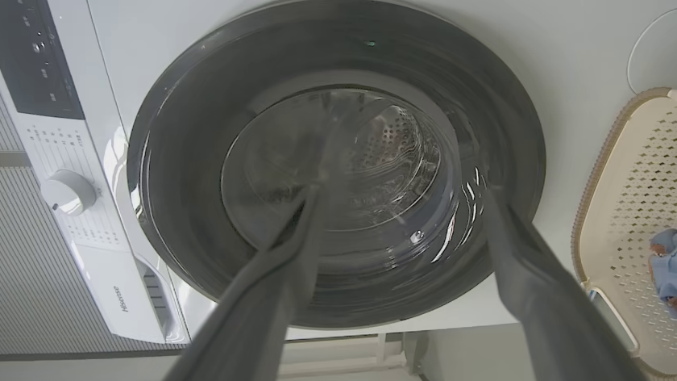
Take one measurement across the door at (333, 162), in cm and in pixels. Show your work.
Physical size ≈ 45.1 cm
Edge pixels: (136, 169), (545, 155)
Apparent size = √((545 - 136)² + (169 - 155)²) = 409 px
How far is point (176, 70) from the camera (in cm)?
36.3
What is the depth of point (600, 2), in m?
0.434
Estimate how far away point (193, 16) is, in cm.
38.9
